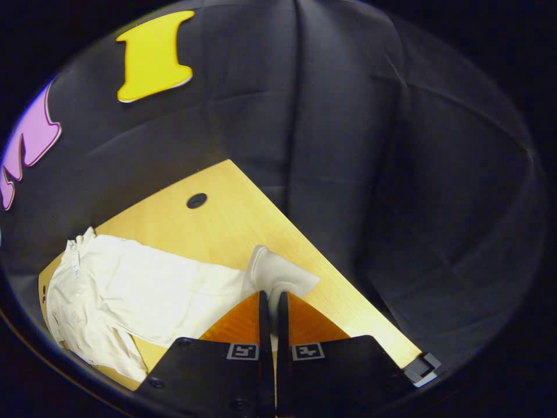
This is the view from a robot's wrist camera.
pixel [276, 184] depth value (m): 0.597
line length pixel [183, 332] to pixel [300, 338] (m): 0.225
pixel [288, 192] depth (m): 0.595
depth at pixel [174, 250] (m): 0.306
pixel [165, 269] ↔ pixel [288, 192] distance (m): 0.437
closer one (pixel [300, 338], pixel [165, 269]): pixel [300, 338]
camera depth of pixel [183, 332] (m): 0.186
